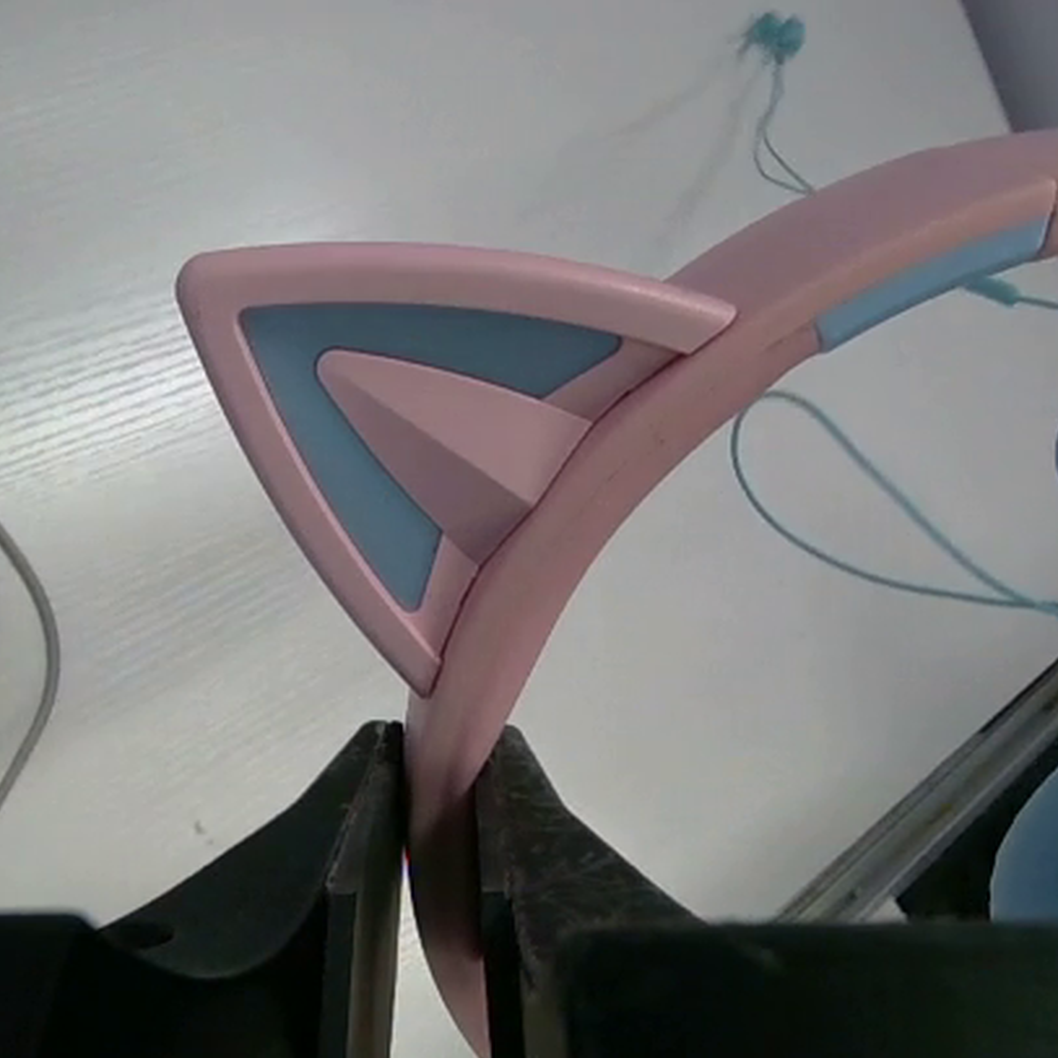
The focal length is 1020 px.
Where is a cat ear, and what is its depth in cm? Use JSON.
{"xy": [406, 388], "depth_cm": 10.3}
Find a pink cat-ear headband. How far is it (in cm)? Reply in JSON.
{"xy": [453, 414], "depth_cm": 10.4}
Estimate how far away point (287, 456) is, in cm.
10.8
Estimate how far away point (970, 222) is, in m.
0.10
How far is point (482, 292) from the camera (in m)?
0.10
